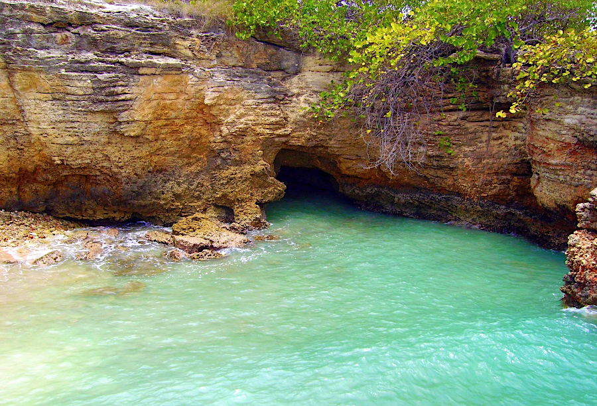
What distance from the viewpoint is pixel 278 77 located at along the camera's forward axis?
8875mm

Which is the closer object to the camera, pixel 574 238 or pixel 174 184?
pixel 574 238

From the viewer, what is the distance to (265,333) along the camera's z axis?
16.2 ft

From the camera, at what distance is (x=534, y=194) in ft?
26.2

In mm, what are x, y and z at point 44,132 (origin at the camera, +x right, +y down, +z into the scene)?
(-4063, -1131, 7680)

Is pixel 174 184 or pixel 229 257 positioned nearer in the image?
pixel 229 257

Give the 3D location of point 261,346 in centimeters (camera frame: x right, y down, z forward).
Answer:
(-36, 139, 466)

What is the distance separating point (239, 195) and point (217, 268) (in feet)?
7.71

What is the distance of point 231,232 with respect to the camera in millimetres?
8320

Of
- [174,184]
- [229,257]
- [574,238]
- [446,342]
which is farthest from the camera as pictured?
[174,184]

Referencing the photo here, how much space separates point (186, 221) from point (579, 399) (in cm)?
640

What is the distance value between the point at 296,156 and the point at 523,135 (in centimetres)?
435

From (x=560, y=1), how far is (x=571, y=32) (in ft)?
6.44

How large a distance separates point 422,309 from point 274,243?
3.11 metres

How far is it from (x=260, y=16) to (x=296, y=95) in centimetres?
151

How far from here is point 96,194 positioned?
8.37 m

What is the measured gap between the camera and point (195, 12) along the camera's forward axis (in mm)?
8281

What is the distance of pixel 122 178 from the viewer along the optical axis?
8242 mm

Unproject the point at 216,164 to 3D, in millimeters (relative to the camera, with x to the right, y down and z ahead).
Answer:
(-1496, -696, 8758)

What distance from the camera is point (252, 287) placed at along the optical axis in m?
6.11

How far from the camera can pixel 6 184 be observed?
7.93m

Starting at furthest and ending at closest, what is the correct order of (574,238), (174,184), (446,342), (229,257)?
(174,184)
(229,257)
(574,238)
(446,342)

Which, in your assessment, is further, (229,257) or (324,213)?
(324,213)
